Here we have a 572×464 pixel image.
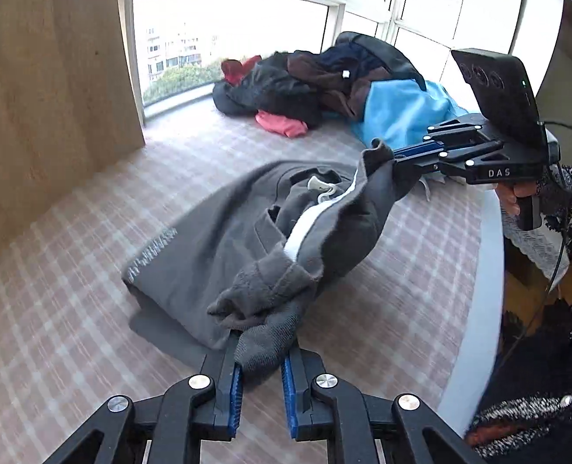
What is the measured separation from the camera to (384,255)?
1.125ft

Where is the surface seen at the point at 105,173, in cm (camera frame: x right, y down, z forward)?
(-29.5, -10.4, 36.6)

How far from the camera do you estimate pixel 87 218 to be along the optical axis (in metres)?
0.301

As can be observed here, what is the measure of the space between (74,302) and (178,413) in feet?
0.876

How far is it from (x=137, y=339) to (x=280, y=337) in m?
0.196

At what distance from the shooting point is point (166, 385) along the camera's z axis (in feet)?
0.637

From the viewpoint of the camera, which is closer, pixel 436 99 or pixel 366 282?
pixel 366 282

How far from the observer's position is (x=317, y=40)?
92.7cm

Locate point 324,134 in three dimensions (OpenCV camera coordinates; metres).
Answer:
(0.082, -0.205, 0.533)

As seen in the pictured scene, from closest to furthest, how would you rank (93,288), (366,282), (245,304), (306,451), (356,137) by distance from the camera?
(245,304) < (306,451) < (93,288) < (366,282) < (356,137)

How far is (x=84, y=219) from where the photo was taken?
29.8cm

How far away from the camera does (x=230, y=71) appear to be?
0.610 metres

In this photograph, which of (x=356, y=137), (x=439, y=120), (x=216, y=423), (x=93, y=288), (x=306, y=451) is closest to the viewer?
(x=216, y=423)

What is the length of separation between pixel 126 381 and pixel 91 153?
354 millimetres

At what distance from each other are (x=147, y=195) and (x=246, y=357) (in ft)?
1.086

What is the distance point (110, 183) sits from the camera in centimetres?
35.3

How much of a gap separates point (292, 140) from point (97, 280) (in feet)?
1.326

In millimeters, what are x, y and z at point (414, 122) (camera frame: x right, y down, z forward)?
(231, -200, 414)

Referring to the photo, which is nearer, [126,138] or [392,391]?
[392,391]

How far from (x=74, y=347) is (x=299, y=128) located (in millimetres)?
514

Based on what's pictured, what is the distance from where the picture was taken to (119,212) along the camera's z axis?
317mm

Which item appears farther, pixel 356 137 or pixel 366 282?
pixel 356 137

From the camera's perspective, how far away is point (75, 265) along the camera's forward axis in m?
0.251
